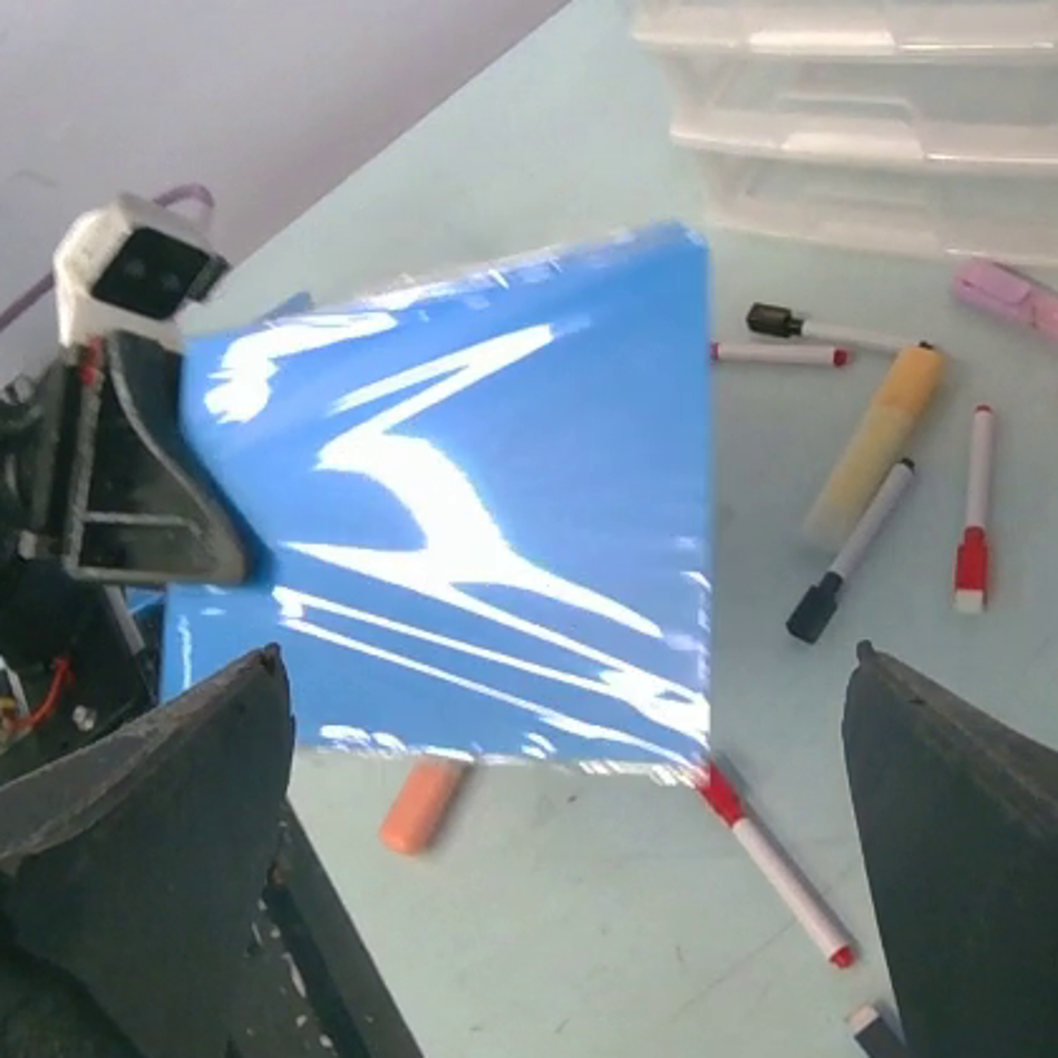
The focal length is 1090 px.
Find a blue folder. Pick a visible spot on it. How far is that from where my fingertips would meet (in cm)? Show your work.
Where the fingertips would meet: at (566, 668), depth ≈ 14.9 cm
Blue folder: at (447, 432), depth ≈ 36.1 cm
Forward = object depth - fingertip depth = 36.1 - 14.9 = 21.2 cm
Right of the fingertips ≈ -4.2 cm
Down from the fingertips ≈ -5.4 cm
Straight-line distance = √(forward² + right² + down²) = √(21.2² + (-4.2)² + (-5.4)²) = 22.3 cm
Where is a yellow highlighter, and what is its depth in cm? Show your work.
Position in the image: (877, 444)
Edges: (819, 548), (931, 348)
Size in pixels = √((931 - 819)² + (548 - 348)²) = 229 px
Actual size ≈ 11.6 cm
Distance from the camera = focal length × actual size / size in pixels = 1090 × 11.6 / 229 = 55.2 cm
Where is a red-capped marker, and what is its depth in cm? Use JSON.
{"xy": [840, 953], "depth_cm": 41.6}
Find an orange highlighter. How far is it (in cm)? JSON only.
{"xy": [401, 840], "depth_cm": 50.5}
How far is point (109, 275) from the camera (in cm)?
44.1
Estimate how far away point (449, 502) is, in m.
0.36
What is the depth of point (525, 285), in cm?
35.1
